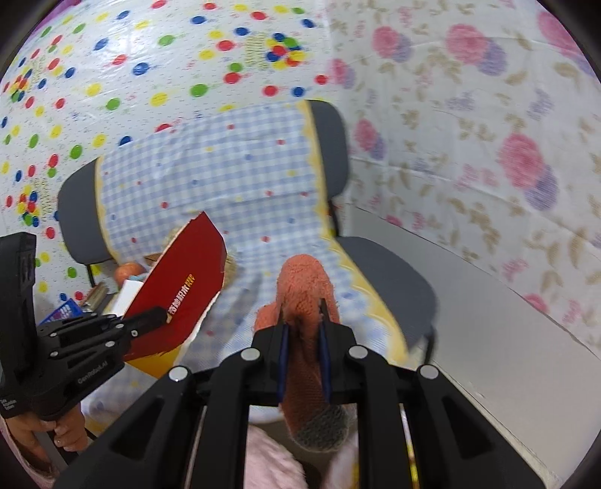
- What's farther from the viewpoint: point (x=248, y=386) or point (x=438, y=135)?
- point (x=438, y=135)
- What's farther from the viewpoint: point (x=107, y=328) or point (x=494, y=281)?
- point (x=494, y=281)
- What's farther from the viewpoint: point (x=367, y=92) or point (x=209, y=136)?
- point (x=367, y=92)
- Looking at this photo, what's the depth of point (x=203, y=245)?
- approximately 219 millimetres
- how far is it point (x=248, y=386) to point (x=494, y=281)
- approximately 575 millimetres
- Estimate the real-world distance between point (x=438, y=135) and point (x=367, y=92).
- approximately 281 millimetres
